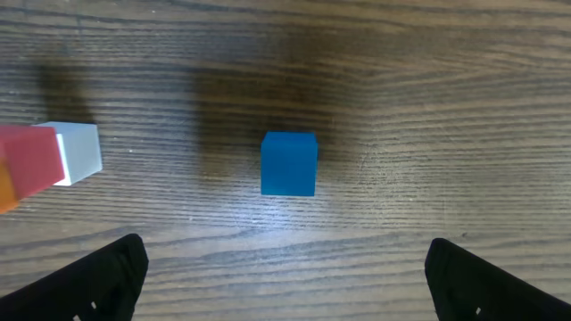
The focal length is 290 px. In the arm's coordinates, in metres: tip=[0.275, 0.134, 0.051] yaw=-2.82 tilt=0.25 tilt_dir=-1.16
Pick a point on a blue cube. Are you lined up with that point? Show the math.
Blue cube: pixel (288, 147)
Going straight down, the gripper lands at: (288, 188)
Gap right in the image ≈ 0.000 m
Gap up in the image ≈ 0.028 m
Image right, in the arm's axes = (cos(yaw), sin(yaw)) = (cos(-2.82), sin(-2.82)) = (-0.949, -0.316)
Image up, in the arm's axes = (-sin(yaw), cos(yaw)) = (0.316, -0.949)
Move = gap right · image right + gap up · image up = 0.000 · (-0.949, -0.316) + 0.028 · (0.316, -0.949) = (0.009, -0.027) m
Target = tip + move = (0.275, 0.134) + (0.009, -0.027) = (0.284, 0.107) m
Distance to move = √(0.009² + (-0.027)²) = 0.028 m
Lined up (within 0.02 m)? 0.028 ≥ 0.02, so no
